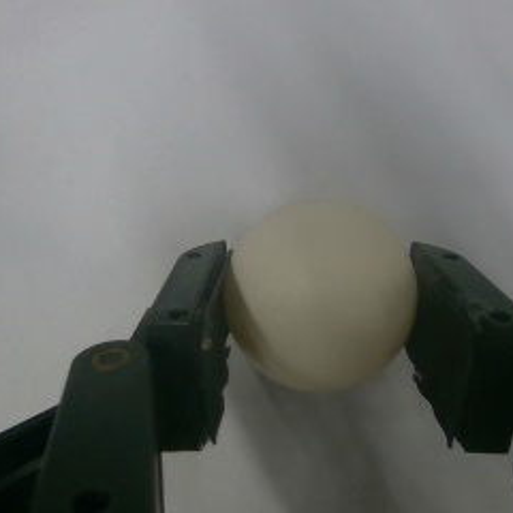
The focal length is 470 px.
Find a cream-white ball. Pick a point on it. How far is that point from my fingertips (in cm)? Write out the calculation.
Where the fingertips would meet: pixel (307, 283), depth ~ 11.2 cm
Cream-white ball: pixel (319, 296), depth ~ 7.2 cm
Forward = object depth - fingertip depth = 7.2 - 11.2 = -4.0 cm
Right of the fingertips ~ -0.1 cm
Down from the fingertips ~ 0.0 cm
Straight-line distance = sqrt(forward**2 + right**2 + down**2) = sqrt((-4.0)**2 + (-0.1)**2 + 0.0**2) = 4.0 cm
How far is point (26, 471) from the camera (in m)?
0.061
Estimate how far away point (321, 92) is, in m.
0.137
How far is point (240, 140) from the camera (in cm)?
13.4
